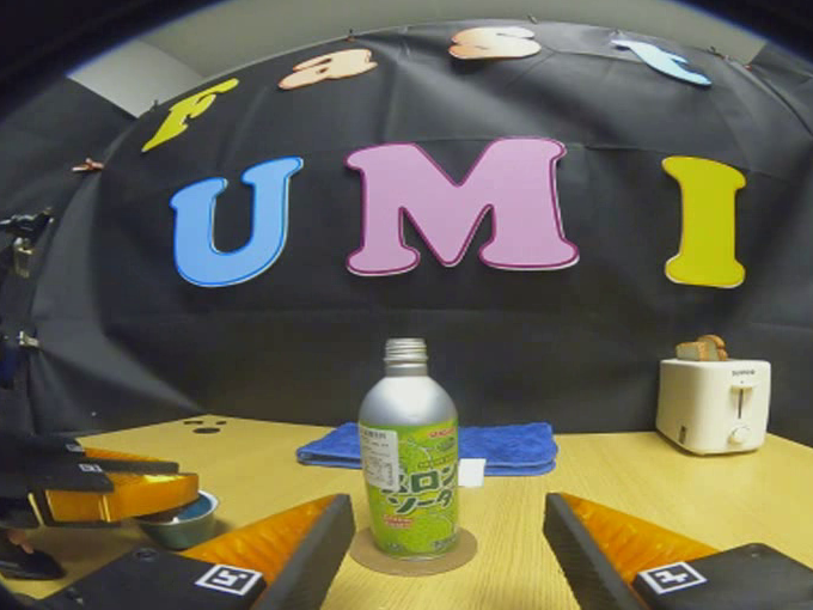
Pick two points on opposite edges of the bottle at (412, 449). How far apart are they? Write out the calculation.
Actual size: about 6.6 cm
Edges: (360, 451), (458, 448)
Apparent size = sqrt((458 - 360)^2 + (451 - 448)^2) = 98 px
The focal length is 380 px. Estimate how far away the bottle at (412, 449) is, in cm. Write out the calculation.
Depth = focal length * actual size / apparent size = 380 * 6.6 / 98 = 25.6 cm
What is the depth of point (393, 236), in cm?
58.3
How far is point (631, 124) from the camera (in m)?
0.47
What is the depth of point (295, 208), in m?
0.59
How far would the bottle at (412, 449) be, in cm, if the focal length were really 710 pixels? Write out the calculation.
Depth = focal length * actual size / apparent size = 710 * 6.6 / 98 = 47.8 cm
